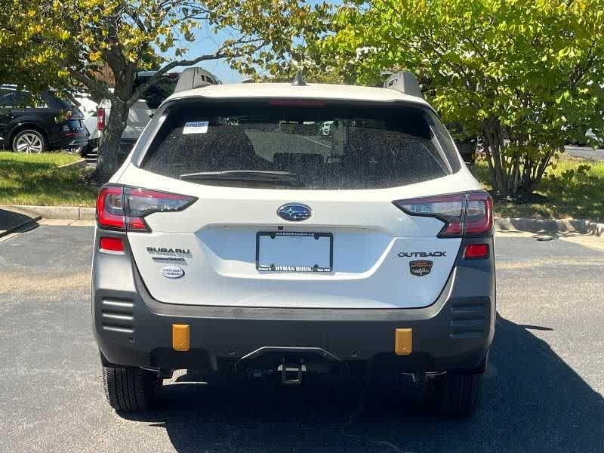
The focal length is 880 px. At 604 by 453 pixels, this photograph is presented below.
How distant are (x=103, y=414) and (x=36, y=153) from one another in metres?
16.2

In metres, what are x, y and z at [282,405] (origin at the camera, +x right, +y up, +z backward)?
(-0.11, -0.98, -4.82)

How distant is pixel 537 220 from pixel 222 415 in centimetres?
908

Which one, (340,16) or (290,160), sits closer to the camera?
(290,160)

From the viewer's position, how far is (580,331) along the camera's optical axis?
21.8 feet

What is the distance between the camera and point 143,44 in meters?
13.2

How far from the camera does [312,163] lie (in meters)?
3.97

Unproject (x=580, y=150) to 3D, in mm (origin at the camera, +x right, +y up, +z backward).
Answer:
(10233, 2791, -32344)

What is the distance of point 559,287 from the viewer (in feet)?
27.5

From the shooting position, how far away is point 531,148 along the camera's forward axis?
13.7 meters

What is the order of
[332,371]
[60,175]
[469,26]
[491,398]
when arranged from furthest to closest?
1. [60,175]
2. [469,26]
3. [491,398]
4. [332,371]

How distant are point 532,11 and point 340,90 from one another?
8.43 metres

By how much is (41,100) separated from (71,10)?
2774 millimetres

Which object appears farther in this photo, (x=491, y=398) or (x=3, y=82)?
(x=3, y=82)

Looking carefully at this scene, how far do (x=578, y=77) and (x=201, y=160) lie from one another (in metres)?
10.9

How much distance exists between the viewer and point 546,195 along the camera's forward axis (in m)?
15.3

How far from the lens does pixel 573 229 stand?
12.7 meters

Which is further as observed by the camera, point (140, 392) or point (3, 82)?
point (3, 82)

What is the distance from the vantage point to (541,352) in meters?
6.02

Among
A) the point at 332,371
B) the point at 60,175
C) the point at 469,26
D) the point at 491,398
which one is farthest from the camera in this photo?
the point at 60,175

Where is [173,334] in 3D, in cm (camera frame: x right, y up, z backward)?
(-56, -47, -379)

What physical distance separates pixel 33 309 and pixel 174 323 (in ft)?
11.7

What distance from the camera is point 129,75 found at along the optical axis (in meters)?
14.6
